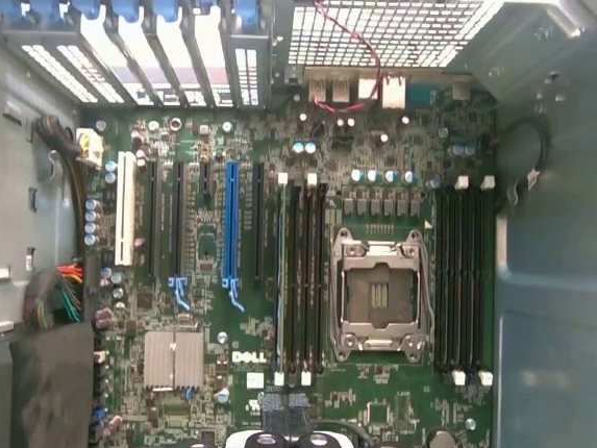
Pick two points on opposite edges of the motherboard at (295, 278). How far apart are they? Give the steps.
Real size: about 30.5 cm
Endpoints: (101, 278), (492, 278)
Apparent size = 492 - 101 = 391 px
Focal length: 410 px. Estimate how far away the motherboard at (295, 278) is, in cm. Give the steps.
Distance from the camera = focal length * real size / apparent size = 410 * 30.5 / 391 = 32.0 cm
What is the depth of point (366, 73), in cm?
29.5
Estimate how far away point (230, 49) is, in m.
0.23
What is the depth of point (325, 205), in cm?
32.0
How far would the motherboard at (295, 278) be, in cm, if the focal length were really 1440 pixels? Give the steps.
Distance from the camera = focal length * real size / apparent size = 1440 * 30.5 / 391 = 112.3 cm
